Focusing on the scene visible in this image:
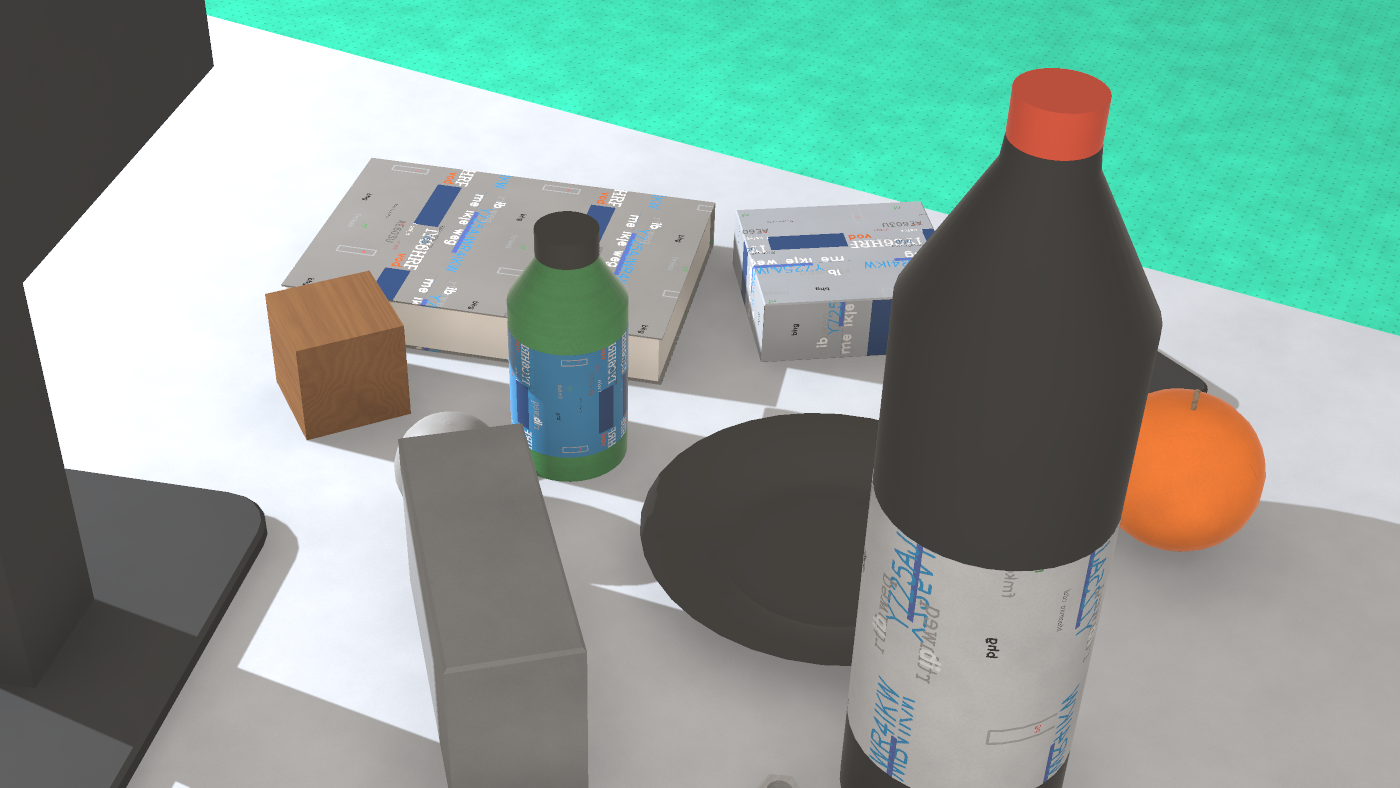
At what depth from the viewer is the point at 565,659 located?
0.68m

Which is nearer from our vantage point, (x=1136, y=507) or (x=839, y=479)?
(x=1136, y=507)

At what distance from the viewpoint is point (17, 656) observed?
74.7 cm

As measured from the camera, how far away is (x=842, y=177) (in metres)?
3.03

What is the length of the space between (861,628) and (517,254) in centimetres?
38.9

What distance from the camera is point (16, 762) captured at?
0.72 meters

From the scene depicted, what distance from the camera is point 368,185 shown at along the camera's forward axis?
1.05 m

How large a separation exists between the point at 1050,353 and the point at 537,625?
23.1 centimetres

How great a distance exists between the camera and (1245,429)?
83.3cm

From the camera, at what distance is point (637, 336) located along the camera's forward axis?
0.94m

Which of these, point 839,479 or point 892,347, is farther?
point 839,479

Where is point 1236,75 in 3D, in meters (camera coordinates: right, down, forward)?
(0.982, -0.583, 3.373)

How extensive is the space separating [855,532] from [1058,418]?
29.1 centimetres

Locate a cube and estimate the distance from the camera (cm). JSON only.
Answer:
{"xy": [339, 354], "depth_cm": 89.0}

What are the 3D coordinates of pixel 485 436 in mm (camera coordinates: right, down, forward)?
(-91, 18, 781)

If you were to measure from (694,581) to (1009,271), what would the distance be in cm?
29.4

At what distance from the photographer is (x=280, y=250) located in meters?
1.05

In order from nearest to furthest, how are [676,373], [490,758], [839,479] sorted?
[490,758]
[839,479]
[676,373]
